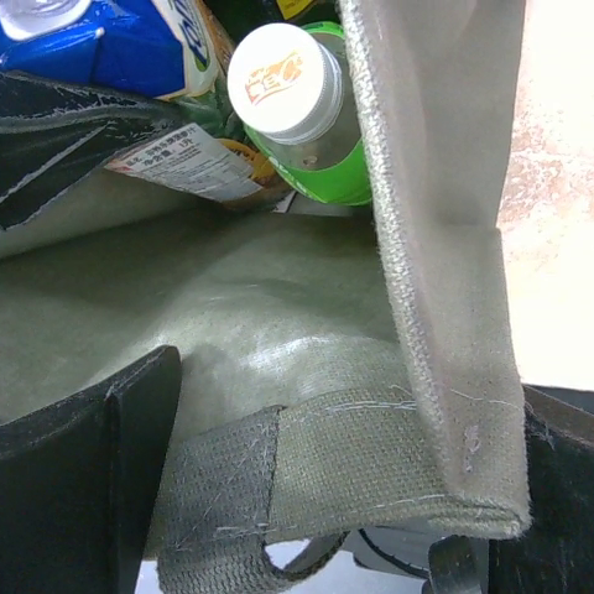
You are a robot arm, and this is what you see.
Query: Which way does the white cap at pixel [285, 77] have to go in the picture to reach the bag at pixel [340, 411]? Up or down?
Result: down
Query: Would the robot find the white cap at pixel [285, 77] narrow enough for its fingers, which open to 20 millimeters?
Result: no
